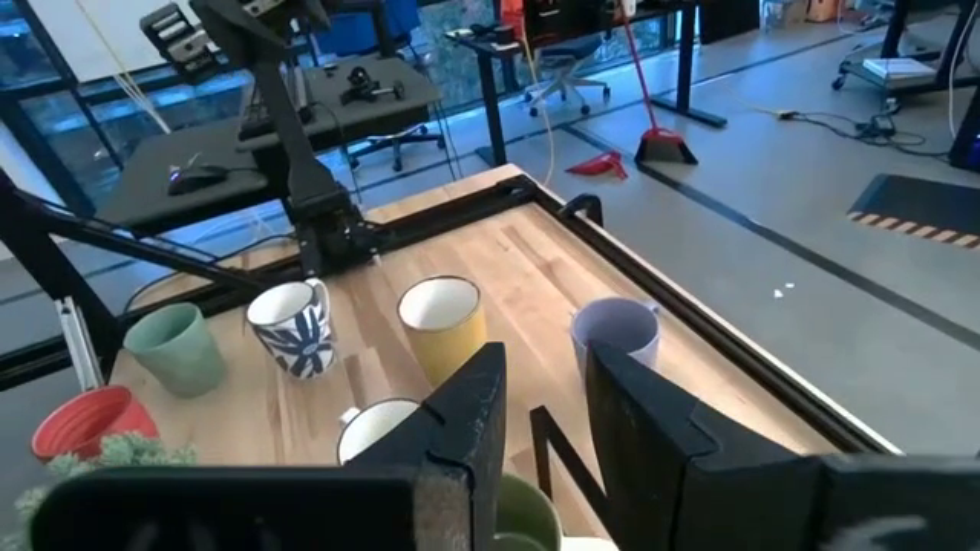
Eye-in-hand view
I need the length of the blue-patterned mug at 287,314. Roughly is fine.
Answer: approx. 123 mm
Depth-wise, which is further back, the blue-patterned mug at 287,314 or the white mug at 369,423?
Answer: the blue-patterned mug
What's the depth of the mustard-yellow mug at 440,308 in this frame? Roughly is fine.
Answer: approx. 572 mm
